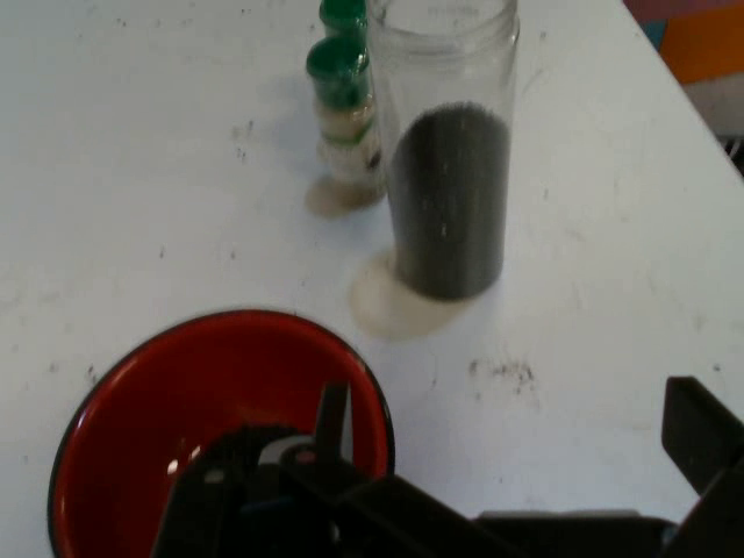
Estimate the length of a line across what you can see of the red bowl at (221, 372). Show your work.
Physical size ≈ 15.2 cm
Opposite edges: (51, 479), (369, 369)
Apparent size = √((369 - 51)² + (479 - 369)²) = 336 px
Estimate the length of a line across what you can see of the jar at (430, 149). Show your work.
Physical size ≈ 5.9 cm
Opposite edges: (383, 149), (509, 149)
Apparent size = 509 - 383 = 126 px
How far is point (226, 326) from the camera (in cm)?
36.1
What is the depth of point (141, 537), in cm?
34.6
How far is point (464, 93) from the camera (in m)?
0.287
